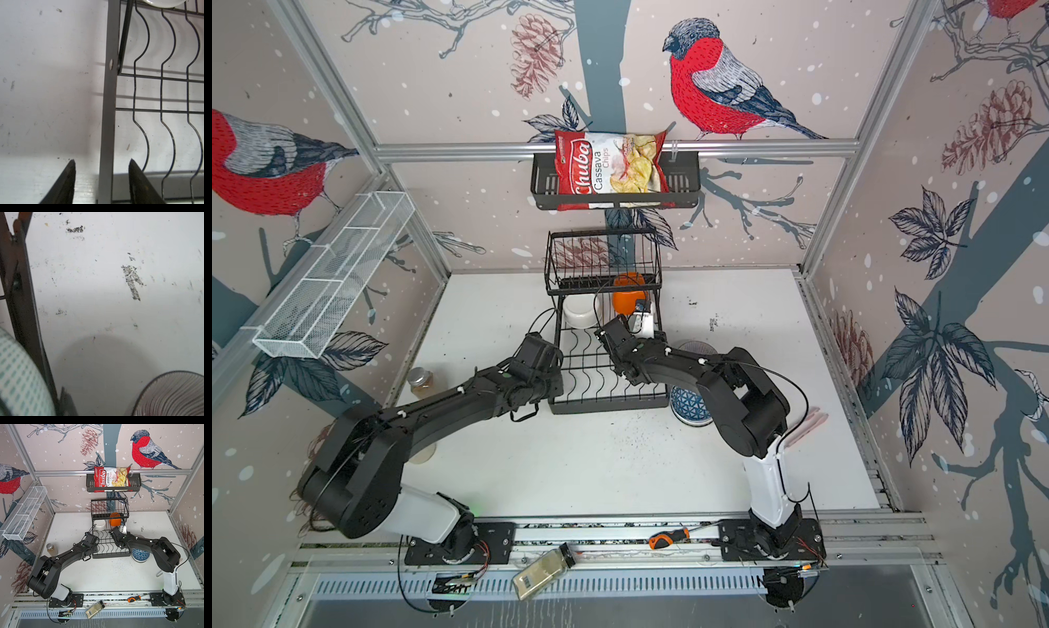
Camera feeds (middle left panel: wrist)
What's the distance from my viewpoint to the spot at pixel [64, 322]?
21.9 centimeters
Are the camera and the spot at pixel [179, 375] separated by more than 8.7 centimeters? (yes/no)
Yes
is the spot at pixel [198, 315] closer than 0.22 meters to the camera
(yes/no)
No
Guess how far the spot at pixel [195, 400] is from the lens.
19.9 centimeters
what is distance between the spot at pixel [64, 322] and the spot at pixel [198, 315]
17.6 centimeters
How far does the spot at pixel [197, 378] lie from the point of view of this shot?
18.8 centimeters
